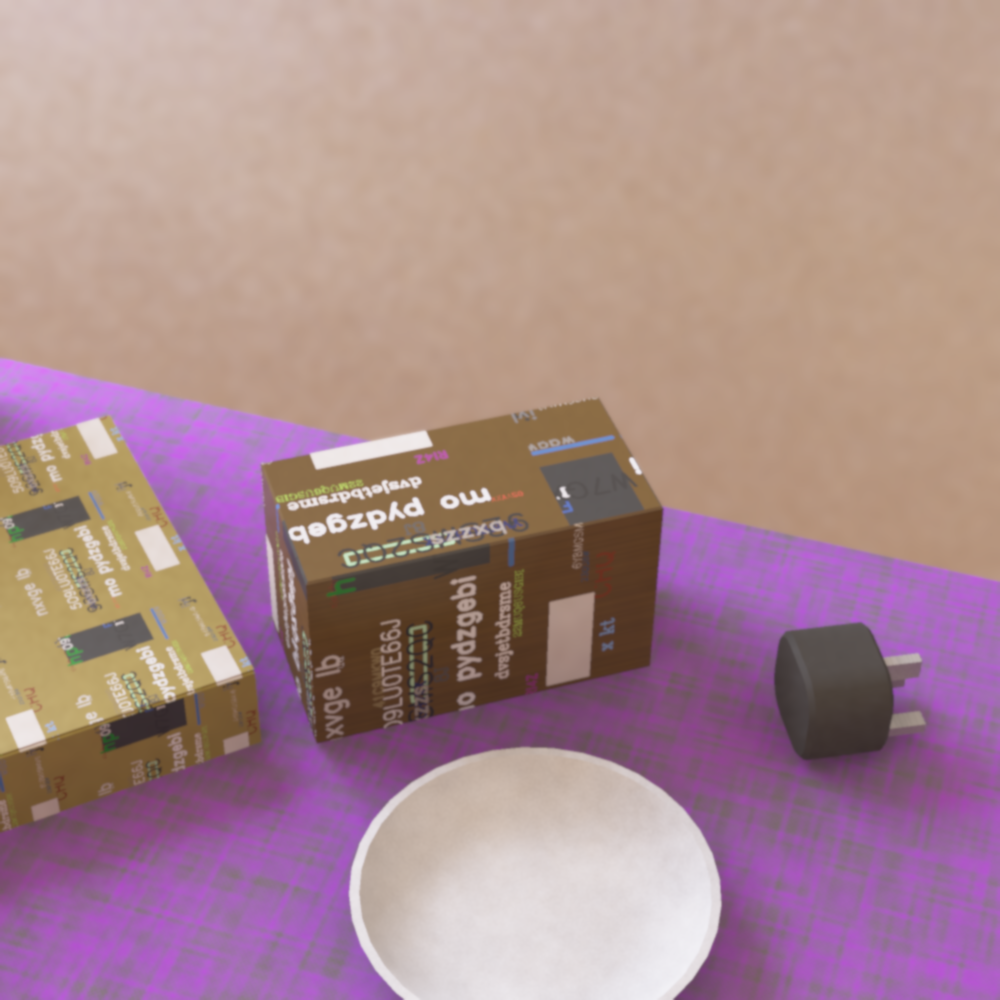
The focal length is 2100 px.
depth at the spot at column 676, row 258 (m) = 1.01
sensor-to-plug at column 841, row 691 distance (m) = 0.71
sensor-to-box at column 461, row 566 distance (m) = 0.70
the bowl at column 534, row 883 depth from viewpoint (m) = 0.69
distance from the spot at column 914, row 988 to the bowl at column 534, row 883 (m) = 0.13
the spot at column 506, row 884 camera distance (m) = 0.69
